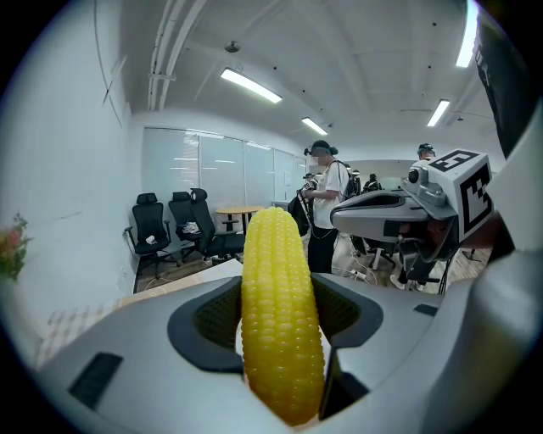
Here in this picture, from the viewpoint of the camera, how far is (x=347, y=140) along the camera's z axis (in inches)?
150.29

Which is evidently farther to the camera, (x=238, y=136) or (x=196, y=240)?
(x=238, y=136)

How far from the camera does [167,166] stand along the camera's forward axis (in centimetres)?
182.1

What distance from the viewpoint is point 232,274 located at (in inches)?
19.44

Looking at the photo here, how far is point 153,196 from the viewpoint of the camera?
5.318 ft

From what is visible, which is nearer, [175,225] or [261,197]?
[175,225]

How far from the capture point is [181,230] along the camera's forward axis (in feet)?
6.359

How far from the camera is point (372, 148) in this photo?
3376 mm

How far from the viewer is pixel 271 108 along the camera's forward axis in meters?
2.864

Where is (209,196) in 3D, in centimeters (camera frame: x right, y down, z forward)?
(-129.3, -40.3, 251.6)

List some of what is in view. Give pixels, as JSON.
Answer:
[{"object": "corn cob", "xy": [279, 314]}]

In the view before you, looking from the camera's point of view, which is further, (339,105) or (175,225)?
(339,105)

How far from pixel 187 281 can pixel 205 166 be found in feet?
8.278

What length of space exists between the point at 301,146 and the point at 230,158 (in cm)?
330.6

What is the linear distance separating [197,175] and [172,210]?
859mm

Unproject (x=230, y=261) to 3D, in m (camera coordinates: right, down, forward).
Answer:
(-0.201, 0.226, 0.587)

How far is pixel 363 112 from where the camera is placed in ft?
8.944

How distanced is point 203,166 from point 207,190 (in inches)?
19.49
